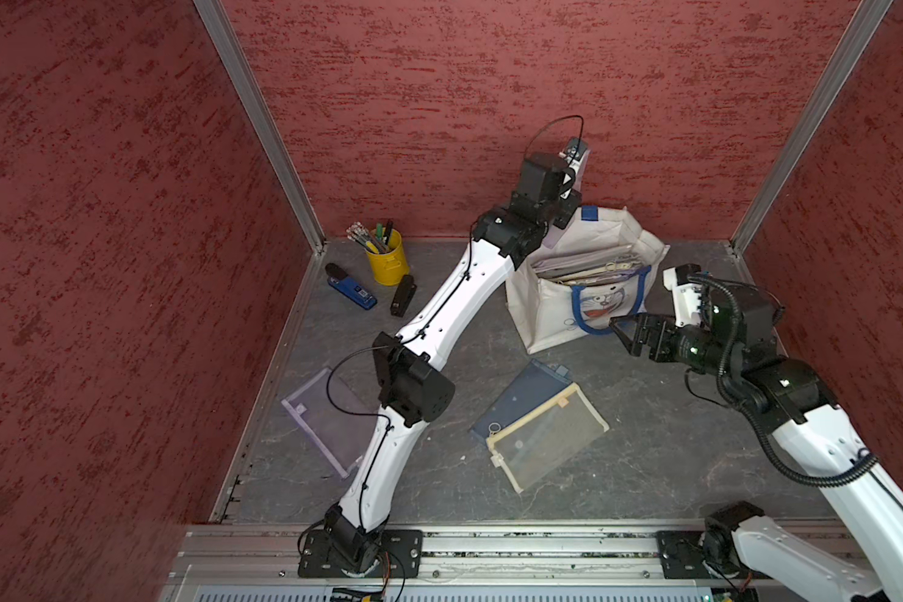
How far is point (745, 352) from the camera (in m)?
0.531
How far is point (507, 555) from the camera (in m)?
0.768
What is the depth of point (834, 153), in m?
0.918
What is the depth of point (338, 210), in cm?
118.7
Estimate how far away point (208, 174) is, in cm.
82.5
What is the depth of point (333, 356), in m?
1.007
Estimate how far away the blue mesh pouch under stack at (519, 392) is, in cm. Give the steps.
Actual size ≈ 22.7 cm
Edge pixels: (474, 419), (564, 365)
Size in pixels = √((564 − 474)² + (419 − 365)²) = 105 px
Focal length ≈ 440 px
Depth = focal length × actual size / size in pixels = 440 × 22.7 / 105 = 95.1 cm
